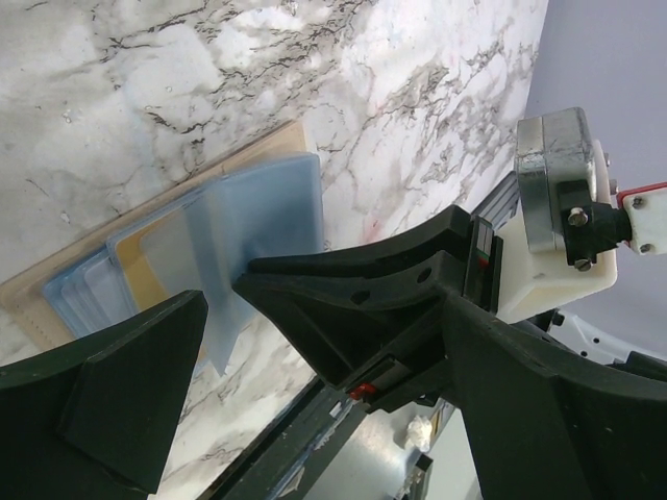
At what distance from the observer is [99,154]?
15.3cm

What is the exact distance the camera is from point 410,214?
400 mm

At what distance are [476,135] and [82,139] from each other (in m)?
0.434

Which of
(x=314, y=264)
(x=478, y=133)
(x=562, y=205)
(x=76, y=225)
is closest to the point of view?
(x=562, y=205)

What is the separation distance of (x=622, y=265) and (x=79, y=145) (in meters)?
0.786

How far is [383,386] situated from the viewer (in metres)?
0.200

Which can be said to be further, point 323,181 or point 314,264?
point 323,181

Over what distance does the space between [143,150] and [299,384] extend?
233 millimetres

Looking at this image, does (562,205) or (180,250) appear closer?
(562,205)

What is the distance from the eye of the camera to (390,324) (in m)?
0.180

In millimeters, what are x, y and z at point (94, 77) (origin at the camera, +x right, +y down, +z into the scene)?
(-86, -63, 143)

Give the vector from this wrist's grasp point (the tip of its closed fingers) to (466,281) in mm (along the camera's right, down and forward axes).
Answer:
(56, -8, 8)

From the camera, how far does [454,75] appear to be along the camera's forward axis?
379 mm

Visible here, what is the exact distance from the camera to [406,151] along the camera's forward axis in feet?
1.155

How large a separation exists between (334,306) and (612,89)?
585 mm

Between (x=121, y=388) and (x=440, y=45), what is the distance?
0.346m

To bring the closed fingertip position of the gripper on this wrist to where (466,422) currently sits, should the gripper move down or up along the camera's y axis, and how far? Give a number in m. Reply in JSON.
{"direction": "down", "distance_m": 0.031}

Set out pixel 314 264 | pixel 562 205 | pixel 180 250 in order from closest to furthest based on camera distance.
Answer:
pixel 562 205
pixel 180 250
pixel 314 264

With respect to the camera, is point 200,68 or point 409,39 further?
point 409,39

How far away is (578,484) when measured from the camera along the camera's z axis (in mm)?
67

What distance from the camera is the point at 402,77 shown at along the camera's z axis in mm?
307

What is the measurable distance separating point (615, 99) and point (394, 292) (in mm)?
587

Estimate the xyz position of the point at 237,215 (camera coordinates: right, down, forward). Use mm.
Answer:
(-50, -20, 207)

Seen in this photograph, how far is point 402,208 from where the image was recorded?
1.254ft

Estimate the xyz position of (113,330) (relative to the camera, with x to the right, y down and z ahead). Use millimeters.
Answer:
(-57, 19, 103)

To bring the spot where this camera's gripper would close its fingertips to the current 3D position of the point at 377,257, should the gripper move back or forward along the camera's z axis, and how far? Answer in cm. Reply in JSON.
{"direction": "forward", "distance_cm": 4.8}

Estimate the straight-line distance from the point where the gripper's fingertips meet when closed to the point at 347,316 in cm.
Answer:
5.3
